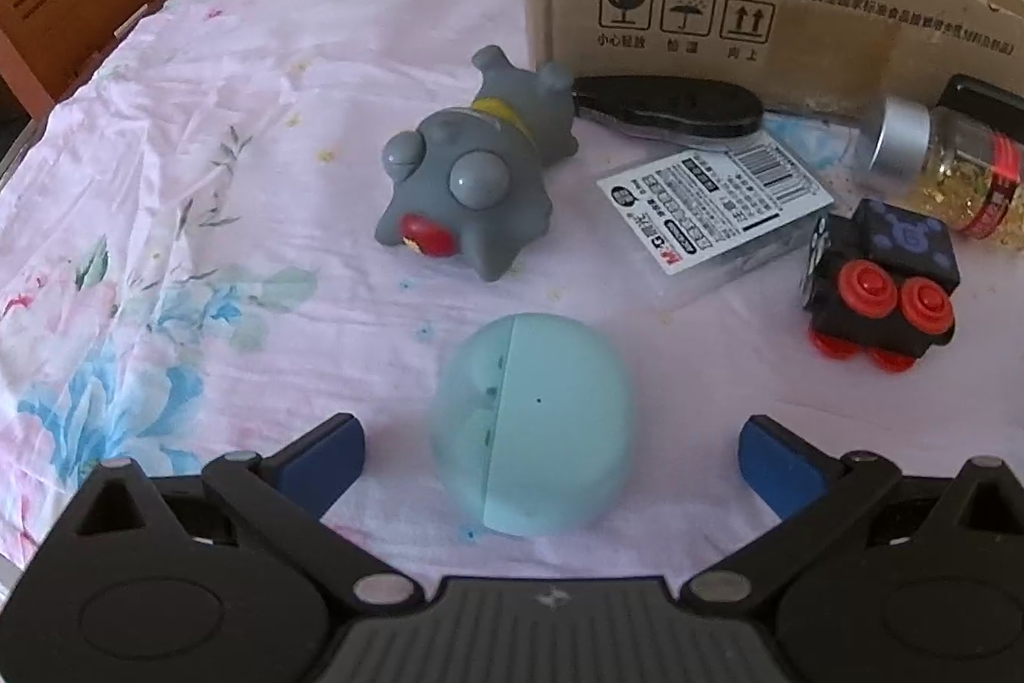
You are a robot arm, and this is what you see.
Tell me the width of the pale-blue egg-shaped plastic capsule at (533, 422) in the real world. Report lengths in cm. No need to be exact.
5
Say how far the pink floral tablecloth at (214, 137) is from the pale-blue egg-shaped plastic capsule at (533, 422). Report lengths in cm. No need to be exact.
20
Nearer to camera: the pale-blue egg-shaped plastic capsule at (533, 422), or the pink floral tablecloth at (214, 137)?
pale-blue egg-shaped plastic capsule
